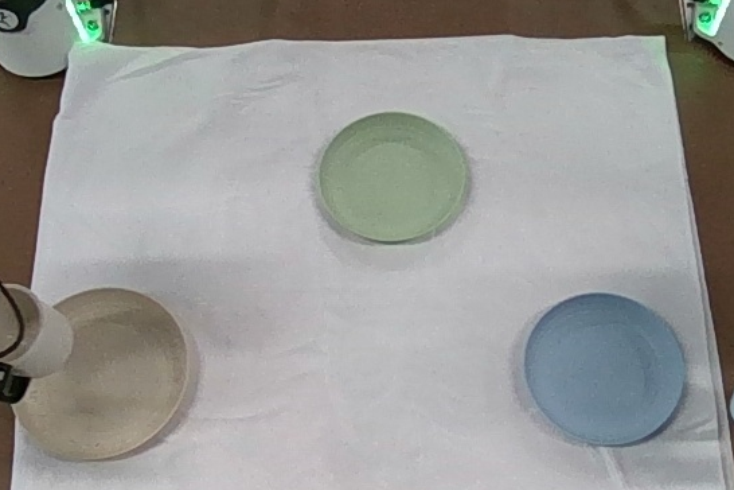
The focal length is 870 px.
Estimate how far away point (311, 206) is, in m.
1.195
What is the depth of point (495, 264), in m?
1.161
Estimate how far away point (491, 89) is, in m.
1.264
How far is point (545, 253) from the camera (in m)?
1.170
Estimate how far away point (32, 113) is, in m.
1.281
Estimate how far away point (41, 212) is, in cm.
120.8
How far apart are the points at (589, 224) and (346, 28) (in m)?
0.475
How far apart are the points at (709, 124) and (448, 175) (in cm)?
38.7
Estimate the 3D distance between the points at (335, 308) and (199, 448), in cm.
25.0
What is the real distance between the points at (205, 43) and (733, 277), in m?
0.827
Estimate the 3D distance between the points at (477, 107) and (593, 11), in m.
0.254
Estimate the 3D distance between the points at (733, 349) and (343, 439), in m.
0.516
